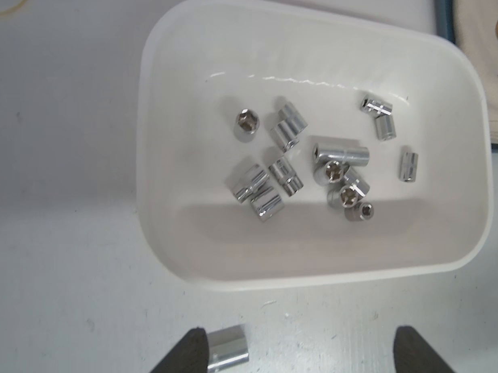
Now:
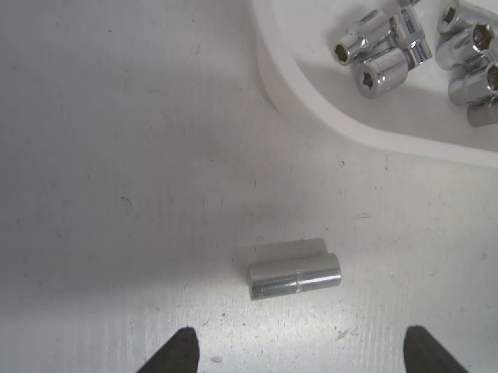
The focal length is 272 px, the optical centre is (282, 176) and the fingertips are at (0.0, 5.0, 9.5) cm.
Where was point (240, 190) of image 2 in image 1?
[173, 300]
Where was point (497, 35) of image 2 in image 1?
[353, 160]
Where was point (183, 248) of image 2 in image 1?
[132, 348]
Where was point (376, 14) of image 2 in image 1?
[257, 167]
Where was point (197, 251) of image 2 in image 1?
[143, 349]
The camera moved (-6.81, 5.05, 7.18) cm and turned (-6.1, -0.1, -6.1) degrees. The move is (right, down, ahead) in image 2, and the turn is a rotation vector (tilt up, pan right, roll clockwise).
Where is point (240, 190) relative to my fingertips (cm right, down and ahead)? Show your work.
Same point in image 1: (173, 300)
Lens distortion: small
Corrected for the turn = (173, 300) rotated by (6.1, 0.1, 6.1) degrees = (167, 255)
Parallax in x = 167 - 240 = -73 px
Pixels from centre = 167 - 282 = -115 px
Depth = (focal length * move right - pixels from centre * move ahead) / parallax = (272 * (-6.81) - (-115) * 7.18) / (-73) = (-1852.32 - (-825.7)) / (-73) = -1026.62 / (-73) = 14.1 cm
Right of the camera = (x - centre x) * depth / focal length = (240 - 282) * 14.1 / 272 = -2.2 cm
Down from the camera = (y - centre y) * depth / focal length = (190 - 176) * 14.1 / 272 = 0.7 cm
From the fingertips = (right, down, depth) - fingertips = (-2.2, 0.7, 14.1) - (0.0, 5.0, 9.5) = (-2.2, -4.3, 4.6) cm
Would the fingertips close on that exact spot? no
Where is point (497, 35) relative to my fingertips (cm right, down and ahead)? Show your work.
Same point in image 1: (353, 160)
Lens distortion: small
Corrected for the turn = (353, 160) rotated by (6.1, 0.1, 6.1) degrees = (357, 138)
Parallax in x = 357 - 497 = -140 px
Pixels from centre = 357 - 282 = 75 px
Depth = (focal length * move right - pixels from centre * move ahead) / parallax = (272 * (-6.81) - 75 * 7.18) / (-140) = (-1852.32 - 538.5) / (-140) = -2390.82 / (-140) = 17.1 cm
Right of the camera: about 13.5 cm
Down from the camera: about -8.4 cm
From the fingertips = (right, down, depth) - fingertips = (13.5, -8.4, 17.1) - (0.0, 5.0, 9.5) = (13.5, -13.4, 7.6) cm
Would the fingertips close on that exact spot? no
